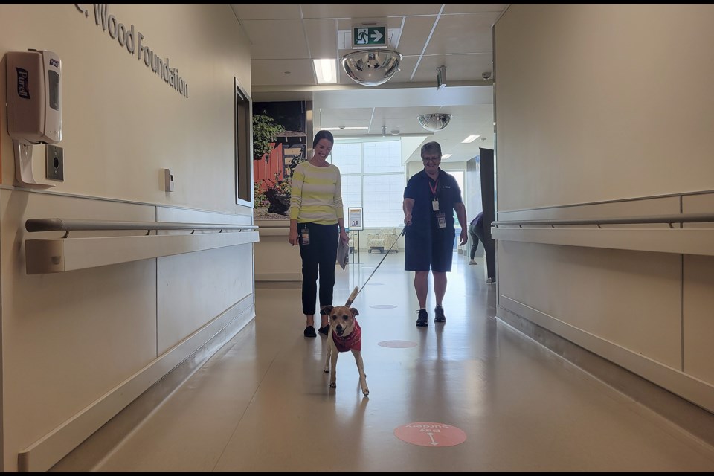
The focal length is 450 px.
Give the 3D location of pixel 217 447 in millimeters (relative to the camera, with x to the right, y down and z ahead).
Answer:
(-517, 777, 1684)

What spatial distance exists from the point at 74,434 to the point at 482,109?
8.01m

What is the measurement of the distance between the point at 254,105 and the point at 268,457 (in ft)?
19.5

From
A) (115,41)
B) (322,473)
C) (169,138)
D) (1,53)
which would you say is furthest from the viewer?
(169,138)

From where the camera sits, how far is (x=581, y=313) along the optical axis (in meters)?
2.69

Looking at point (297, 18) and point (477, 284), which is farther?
point (477, 284)

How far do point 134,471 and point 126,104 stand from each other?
57.5 inches

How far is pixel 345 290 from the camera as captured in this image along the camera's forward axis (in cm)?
628

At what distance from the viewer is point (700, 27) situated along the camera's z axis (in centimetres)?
173

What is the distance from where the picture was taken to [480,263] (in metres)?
10.6

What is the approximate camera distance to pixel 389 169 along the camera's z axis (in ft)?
53.8

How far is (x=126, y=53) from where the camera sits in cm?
198

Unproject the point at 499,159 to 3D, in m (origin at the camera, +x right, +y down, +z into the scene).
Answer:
(1.32, -0.72, 4.19)

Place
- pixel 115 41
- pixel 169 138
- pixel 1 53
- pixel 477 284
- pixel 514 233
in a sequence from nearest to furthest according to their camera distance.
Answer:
pixel 1 53, pixel 115 41, pixel 169 138, pixel 514 233, pixel 477 284

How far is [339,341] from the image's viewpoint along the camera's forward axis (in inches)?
88.0

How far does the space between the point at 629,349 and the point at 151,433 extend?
7.22ft

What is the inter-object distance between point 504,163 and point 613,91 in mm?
1717

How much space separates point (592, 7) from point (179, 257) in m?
2.71

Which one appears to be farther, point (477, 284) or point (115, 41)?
point (477, 284)

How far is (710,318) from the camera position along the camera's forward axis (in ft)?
5.63

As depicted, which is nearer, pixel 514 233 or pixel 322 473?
pixel 322 473

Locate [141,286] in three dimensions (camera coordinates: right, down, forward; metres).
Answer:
(-0.99, 0.23, 2.10)

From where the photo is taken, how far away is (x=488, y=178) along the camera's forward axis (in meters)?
7.04
